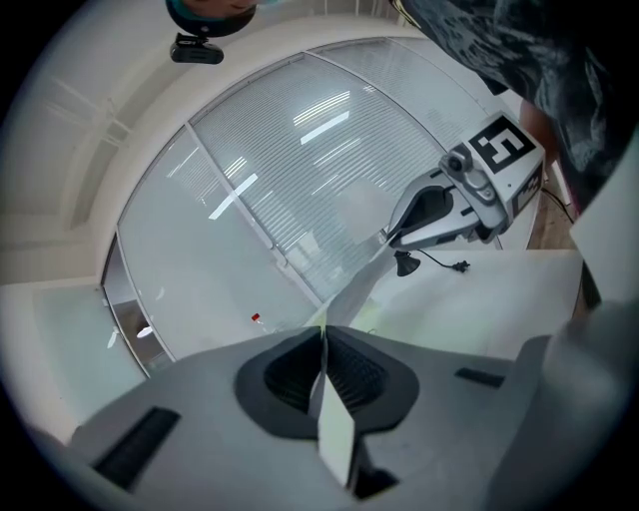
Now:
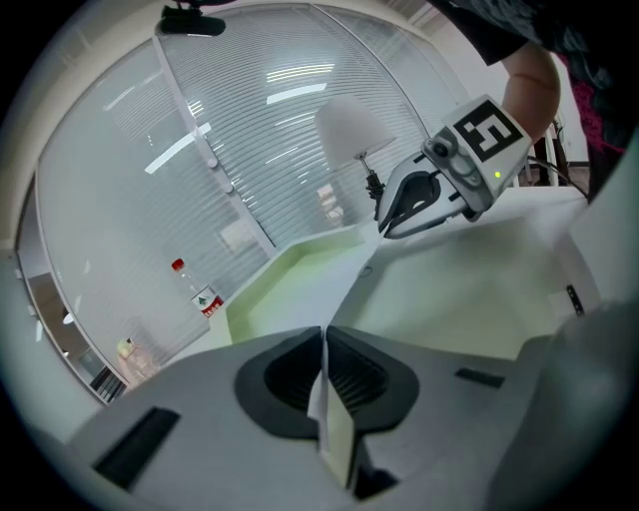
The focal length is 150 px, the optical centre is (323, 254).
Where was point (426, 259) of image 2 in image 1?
[406, 333]
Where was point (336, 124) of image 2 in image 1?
[350, 209]
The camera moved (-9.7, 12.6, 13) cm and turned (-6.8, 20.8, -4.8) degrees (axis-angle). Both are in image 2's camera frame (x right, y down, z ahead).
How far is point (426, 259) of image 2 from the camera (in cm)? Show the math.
Same point in image 1: (406, 333)
Lens distortion: too large to triangulate
Depth by eye ≈ 18.8 cm
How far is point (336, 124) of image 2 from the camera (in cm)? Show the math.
Same point in image 1: (350, 209)
Lens distortion: too large to triangulate
Depth by eye ≈ 29.8 cm
